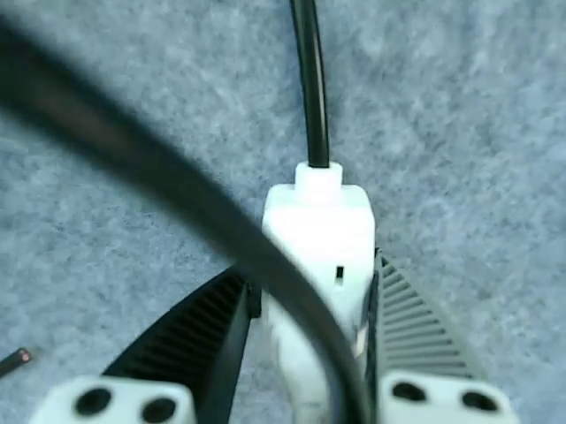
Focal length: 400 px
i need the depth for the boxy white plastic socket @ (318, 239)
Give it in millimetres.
99 mm
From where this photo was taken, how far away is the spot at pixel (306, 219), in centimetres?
9.8 cm
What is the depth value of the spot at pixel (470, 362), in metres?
0.085 m
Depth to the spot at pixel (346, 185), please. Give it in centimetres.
11.0 cm
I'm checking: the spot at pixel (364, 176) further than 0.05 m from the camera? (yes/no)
yes
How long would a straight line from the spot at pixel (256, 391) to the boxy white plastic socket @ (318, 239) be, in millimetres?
85 mm
